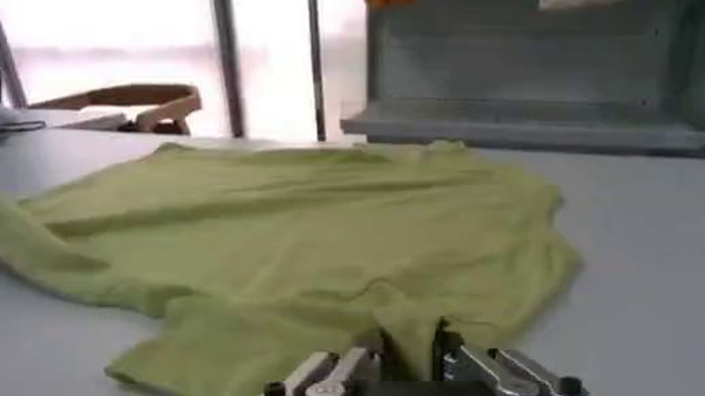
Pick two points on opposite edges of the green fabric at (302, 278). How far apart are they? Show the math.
Physical span ≈ 35.8 cm
Opposite edges: (25, 278), (568, 278)
Span in the image = 568 − 25 = 543 px
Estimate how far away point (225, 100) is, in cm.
192.1
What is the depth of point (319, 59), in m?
1.075
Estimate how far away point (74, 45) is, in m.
2.030
